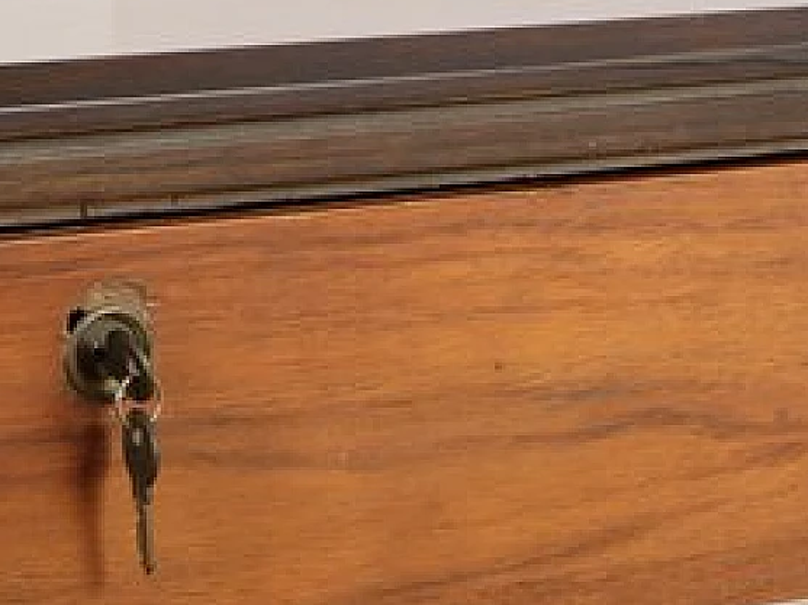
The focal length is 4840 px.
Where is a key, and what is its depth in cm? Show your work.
Position in the image: (142, 475)
Edges: (137, 404), (148, 572)
Span in pixels = sqrt((148 - 137)**2 + (572 - 404)**2) = 168 px
Actual span ~ 3.2 cm
Depth = focal length * actual span / span in pixels = 4840 * 3.2 / 168 = 92.2 cm
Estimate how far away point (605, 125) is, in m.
0.973
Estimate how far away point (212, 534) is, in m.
0.945
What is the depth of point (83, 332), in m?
0.926
